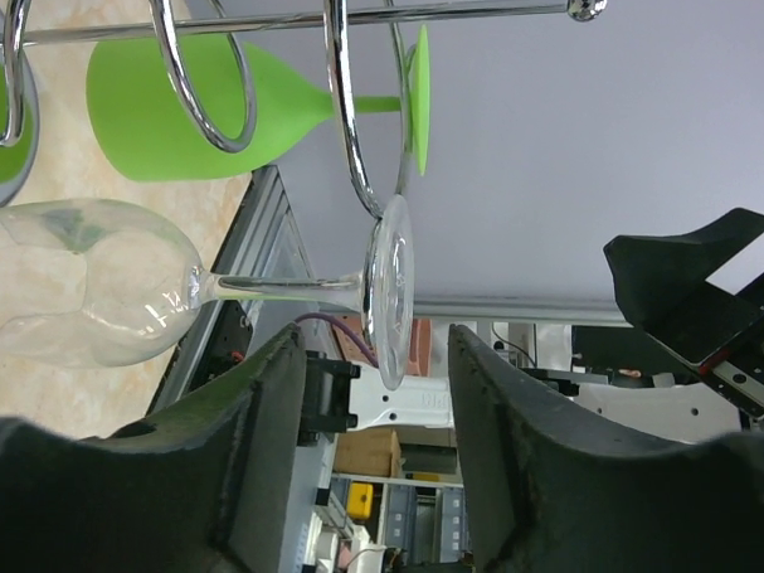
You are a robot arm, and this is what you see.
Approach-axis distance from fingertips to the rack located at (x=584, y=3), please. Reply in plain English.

9.5 cm more.

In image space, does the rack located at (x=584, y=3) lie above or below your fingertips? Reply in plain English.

The rack located at (x=584, y=3) appears above the fingertips in the shot.

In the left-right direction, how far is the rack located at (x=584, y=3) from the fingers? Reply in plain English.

7.0 cm right, approximately.

